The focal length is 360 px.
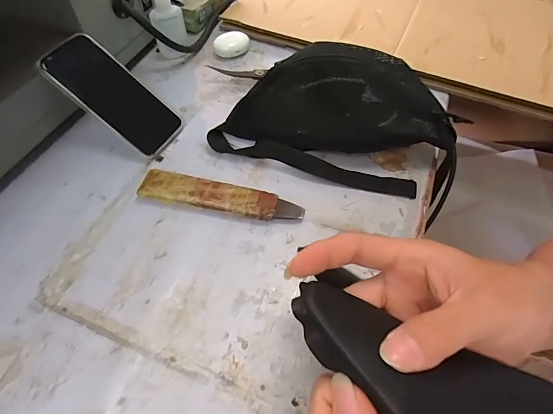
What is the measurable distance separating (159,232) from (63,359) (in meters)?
0.14

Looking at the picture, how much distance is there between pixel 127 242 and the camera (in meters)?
0.39

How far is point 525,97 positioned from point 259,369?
0.48m

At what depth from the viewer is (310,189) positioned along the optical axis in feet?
1.41

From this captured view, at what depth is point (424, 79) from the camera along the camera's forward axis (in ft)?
1.67

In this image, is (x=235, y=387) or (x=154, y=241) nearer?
(x=235, y=387)

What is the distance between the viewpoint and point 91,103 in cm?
42.1

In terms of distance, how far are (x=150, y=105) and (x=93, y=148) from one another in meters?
0.09

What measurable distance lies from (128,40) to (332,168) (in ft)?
1.17

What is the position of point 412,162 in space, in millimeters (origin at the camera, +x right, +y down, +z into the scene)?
(170, -57, 447)

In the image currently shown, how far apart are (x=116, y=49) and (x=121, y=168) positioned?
7.44 inches

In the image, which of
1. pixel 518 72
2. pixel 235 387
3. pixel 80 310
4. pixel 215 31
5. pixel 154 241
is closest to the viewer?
pixel 235 387

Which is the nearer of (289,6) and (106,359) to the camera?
(106,359)

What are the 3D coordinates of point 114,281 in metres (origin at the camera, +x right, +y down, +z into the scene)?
(-0.163, 0.073, 0.369)

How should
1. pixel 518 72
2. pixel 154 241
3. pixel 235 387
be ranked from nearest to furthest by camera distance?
pixel 235 387, pixel 154 241, pixel 518 72

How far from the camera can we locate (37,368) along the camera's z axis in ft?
1.07

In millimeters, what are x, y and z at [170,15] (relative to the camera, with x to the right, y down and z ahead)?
(-156, -283, 511)

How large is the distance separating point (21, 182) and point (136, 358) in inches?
10.20

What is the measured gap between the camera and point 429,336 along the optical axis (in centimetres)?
20.0

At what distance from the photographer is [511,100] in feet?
1.59

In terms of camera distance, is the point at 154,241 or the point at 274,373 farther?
the point at 154,241

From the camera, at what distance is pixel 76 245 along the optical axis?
0.39 meters

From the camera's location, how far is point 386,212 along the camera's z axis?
0.41 metres
